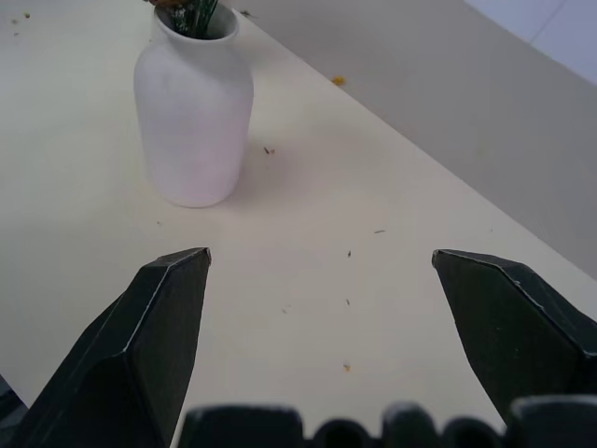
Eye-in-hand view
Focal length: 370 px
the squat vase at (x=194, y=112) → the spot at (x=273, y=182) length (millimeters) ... 134
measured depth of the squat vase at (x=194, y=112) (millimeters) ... 226
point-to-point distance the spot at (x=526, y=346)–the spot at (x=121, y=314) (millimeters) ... 74
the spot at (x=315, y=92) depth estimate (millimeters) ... 452
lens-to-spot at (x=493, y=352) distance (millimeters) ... 77
